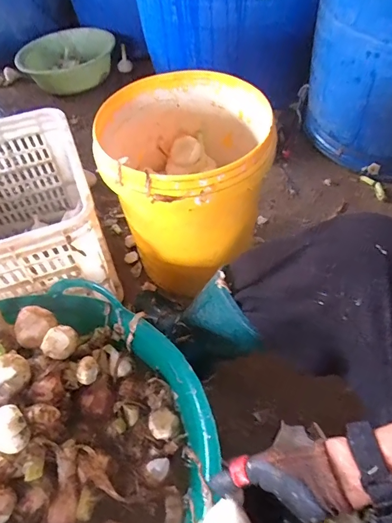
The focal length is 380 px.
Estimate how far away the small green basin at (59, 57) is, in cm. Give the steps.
Endpoints: (16, 67), (116, 42)
Actual size ~ 36.2 cm
Size in the image = sqrt((116 - 16)**2 + (67 - 42)**2) = 103 px
Distance from the camera = focal length * actual size / size in the image = 380 * 36.2 / 103 = 133.6 cm
